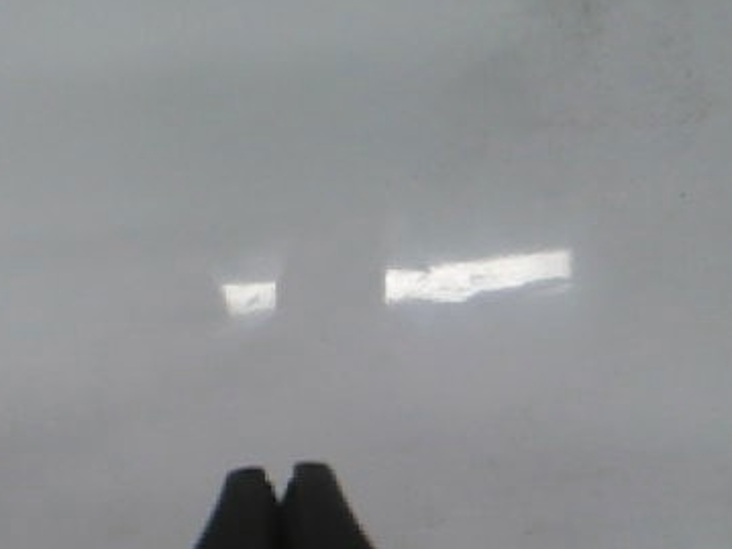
**What is the true 3D distance from the surface at x=349, y=54 to the surface at x=172, y=284, in centimeters? Round it.**
I get 6 centimetres.

**How far does the camera sit from the surface at x=143, y=370, in centimeters? Round it.**
21 centimetres, roughly.

**Estimate how far from the lens the surface at x=429, y=345 is. Measure in centimeters. Round it.**
Estimated at 21 centimetres.

**The surface at x=172, y=284 — depth, in centimeters? Round it.**
21 centimetres, roughly.

